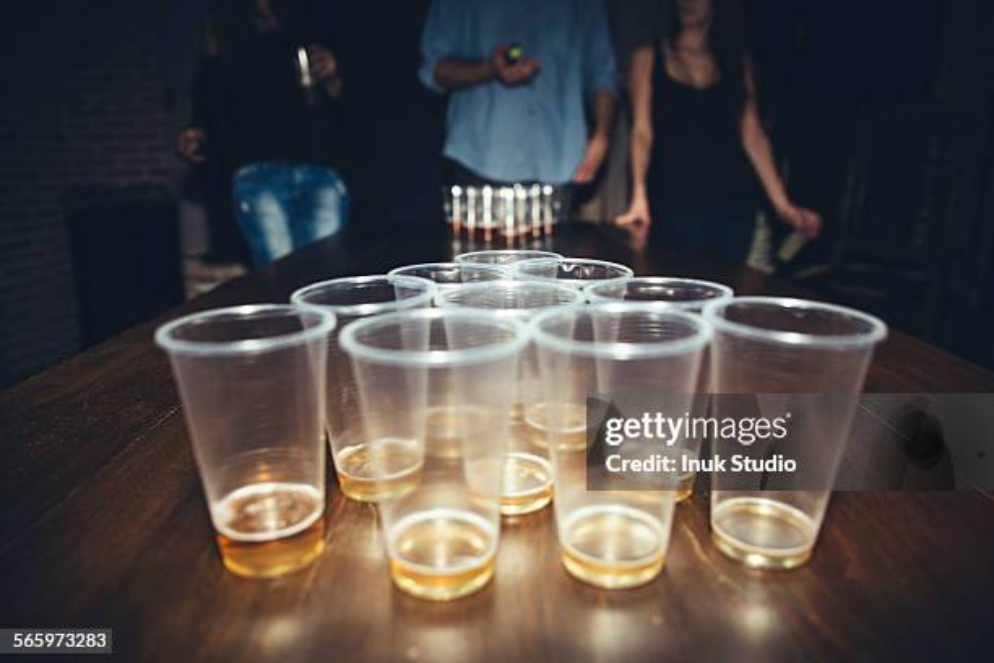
Measured from the camera, the black tank top is 2.55 m away.
The picture puts the blue jeans located at [288, 207] at a depth of 2.48 m.
The distance from the black tank top located at [697, 148] to the blue jeans located at [288, 207] is 1.23 m.
